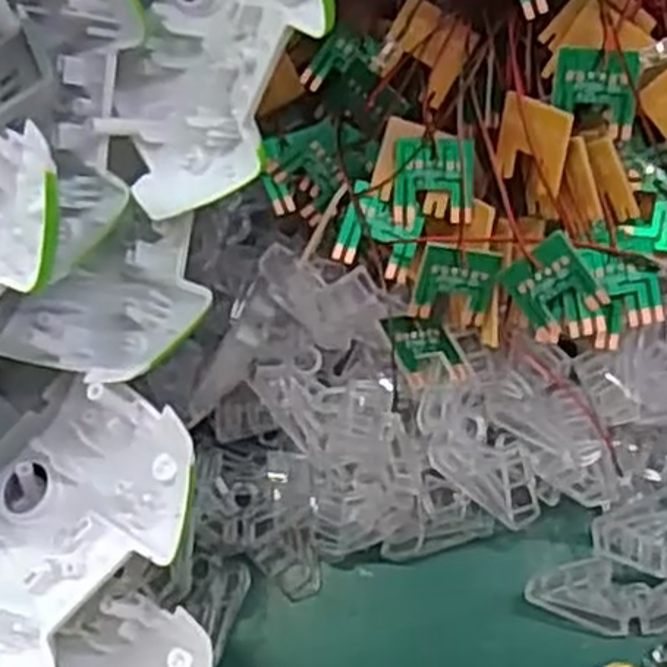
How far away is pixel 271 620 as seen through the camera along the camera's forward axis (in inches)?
13.23

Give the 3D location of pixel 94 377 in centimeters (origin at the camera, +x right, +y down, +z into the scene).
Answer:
(-6.6, 1.2, 28.5)

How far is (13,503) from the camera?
12.46 inches

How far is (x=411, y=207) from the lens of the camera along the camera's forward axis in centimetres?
30.7

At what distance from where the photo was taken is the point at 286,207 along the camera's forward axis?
321 mm

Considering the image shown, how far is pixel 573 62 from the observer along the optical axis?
10.99 inches

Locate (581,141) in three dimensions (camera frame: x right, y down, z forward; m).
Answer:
(0.071, -0.055, 0.284)

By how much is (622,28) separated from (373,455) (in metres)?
0.146

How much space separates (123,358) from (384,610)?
0.122 metres

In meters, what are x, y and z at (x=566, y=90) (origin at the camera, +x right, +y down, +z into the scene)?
(0.067, -0.070, 0.282)

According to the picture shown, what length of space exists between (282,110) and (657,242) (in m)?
0.125

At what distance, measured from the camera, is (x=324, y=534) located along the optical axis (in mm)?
319

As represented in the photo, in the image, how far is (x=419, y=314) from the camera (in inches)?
12.13

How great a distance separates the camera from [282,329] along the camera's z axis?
1.055 feet

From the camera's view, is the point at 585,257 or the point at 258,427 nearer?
the point at 585,257

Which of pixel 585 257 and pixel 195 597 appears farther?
pixel 195 597

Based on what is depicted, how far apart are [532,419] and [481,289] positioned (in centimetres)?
4.5

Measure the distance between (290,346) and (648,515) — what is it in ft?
0.419

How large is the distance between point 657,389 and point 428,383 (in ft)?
0.233

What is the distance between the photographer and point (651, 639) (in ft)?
1.030

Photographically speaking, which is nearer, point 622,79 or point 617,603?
point 622,79
